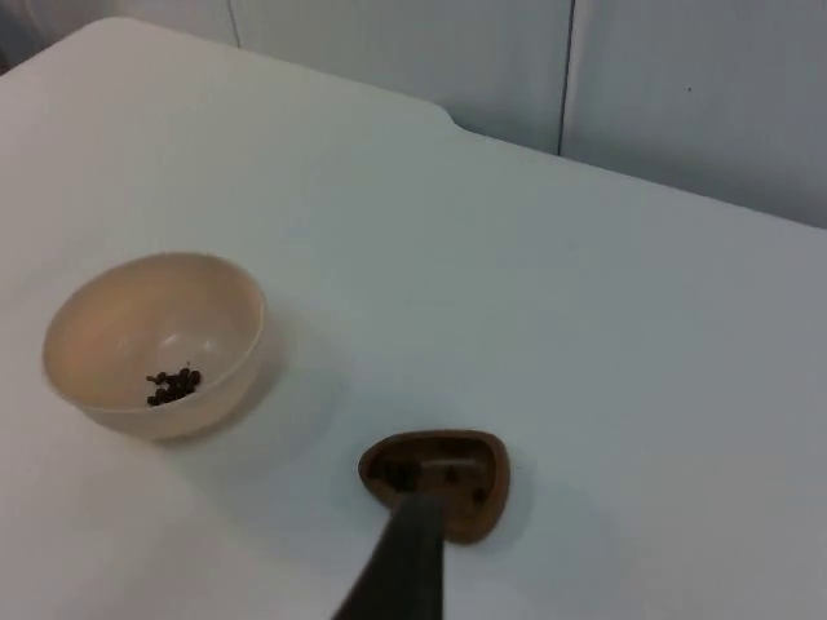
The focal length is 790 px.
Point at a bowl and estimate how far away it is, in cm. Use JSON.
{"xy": [151, 324], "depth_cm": 58.5}
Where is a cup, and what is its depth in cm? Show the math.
Location: (476, 481)
Edges: (365, 486), (509, 486)
Span in pixels = 509 - 365 = 144 px
True span ≈ 8.9 cm
Depth = focal length * true span / span in pixels = 790 * 8.9 / 144 = 48.8 cm
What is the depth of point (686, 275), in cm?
61.9
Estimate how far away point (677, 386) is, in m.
0.55
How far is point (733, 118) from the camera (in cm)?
65.7
